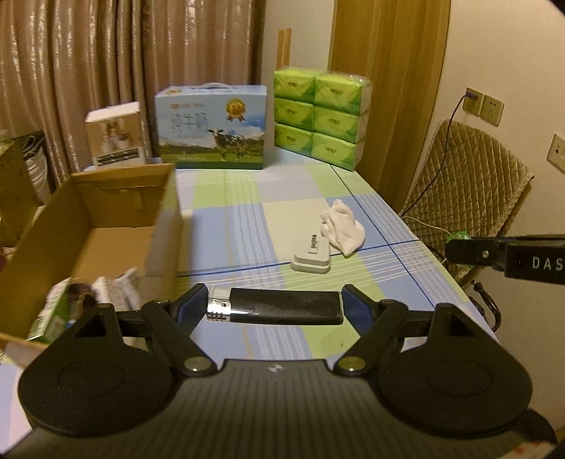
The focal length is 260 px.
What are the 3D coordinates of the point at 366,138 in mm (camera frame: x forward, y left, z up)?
(858, -322, 302)

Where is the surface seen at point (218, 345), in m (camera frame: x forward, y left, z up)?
(0.307, 0.073, -0.156)

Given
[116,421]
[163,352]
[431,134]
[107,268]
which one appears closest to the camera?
[116,421]

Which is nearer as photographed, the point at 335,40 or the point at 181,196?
the point at 181,196

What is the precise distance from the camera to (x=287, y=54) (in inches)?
36.36

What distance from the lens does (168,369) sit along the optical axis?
5.5 cm

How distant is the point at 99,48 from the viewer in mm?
953

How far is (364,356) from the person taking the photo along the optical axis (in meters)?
0.063

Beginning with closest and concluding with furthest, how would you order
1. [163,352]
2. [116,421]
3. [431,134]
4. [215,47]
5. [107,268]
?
[116,421]
[163,352]
[107,268]
[431,134]
[215,47]

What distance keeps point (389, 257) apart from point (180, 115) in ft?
1.845

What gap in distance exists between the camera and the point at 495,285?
0.682m

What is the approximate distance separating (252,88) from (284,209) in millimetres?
334

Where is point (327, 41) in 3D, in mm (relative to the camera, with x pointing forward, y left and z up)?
(637, -156, 544)

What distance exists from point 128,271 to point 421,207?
100.1 cm

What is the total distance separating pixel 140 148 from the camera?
555mm

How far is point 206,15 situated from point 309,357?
1559 millimetres

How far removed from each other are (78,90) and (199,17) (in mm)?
808

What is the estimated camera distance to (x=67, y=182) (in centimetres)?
36.2

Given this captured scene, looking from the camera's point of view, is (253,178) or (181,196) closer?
(181,196)

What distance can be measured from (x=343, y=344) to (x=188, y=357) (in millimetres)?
307

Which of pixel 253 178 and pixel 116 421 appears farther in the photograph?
pixel 253 178

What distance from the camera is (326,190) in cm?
62.6

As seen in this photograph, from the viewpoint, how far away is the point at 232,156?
65.2cm
